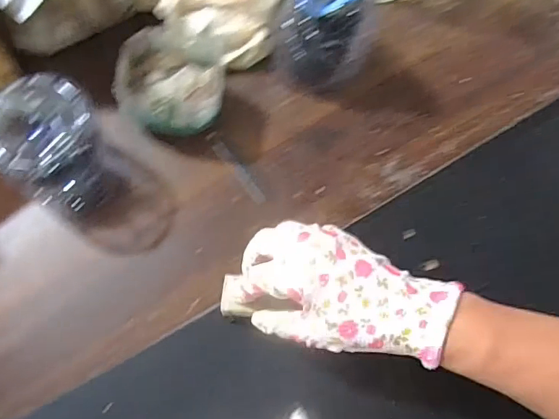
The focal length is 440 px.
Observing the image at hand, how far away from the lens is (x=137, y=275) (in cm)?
43.4

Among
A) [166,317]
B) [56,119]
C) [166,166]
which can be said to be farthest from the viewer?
[166,166]

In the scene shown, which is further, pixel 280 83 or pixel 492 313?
pixel 280 83

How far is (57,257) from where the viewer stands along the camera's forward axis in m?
0.422

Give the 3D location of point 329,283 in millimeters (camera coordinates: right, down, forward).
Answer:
(29, 48, 288)

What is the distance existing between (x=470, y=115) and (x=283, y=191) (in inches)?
8.61

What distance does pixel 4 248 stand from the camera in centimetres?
41.9

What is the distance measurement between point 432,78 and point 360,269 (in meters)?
0.315

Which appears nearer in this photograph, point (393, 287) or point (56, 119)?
point (393, 287)

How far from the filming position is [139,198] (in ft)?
1.503

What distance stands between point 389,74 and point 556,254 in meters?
0.243

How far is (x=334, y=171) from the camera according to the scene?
0.494 meters

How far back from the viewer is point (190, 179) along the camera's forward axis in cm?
47.3

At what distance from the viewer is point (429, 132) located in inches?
20.30

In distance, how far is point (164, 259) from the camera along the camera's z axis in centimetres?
44.4

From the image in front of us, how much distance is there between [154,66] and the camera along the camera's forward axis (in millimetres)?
461

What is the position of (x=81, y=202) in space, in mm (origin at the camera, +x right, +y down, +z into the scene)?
(-206, -7, 434)

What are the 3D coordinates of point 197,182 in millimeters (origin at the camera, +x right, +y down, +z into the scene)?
(-91, -28, 472)

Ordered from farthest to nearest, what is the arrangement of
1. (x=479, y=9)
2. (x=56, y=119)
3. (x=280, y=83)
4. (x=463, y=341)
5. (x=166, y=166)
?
(x=479, y=9)
(x=280, y=83)
(x=166, y=166)
(x=56, y=119)
(x=463, y=341)

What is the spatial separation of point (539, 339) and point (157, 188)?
0.350 m

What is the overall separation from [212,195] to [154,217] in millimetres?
67

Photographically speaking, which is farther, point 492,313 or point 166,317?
point 166,317

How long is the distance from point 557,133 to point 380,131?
15.4 centimetres
